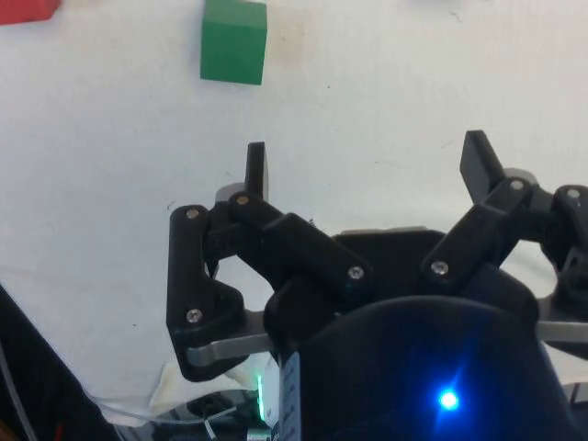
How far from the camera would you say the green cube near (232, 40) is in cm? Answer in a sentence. The depth is 43.4 centimeters.
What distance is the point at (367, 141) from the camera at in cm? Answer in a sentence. That's 56.2 centimeters.
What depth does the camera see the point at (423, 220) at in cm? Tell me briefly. Around 63.8 centimeters.
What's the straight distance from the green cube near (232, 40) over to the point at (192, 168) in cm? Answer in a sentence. I get 17.1 centimeters.
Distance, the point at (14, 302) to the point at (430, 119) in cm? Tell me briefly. About 53.8 centimeters, straight-line.
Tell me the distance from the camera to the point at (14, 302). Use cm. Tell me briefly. Close to 69.4 centimeters.
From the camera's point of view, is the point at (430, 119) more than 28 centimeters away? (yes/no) Yes
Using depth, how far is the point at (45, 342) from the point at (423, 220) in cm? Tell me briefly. Just about 51.8 centimeters.
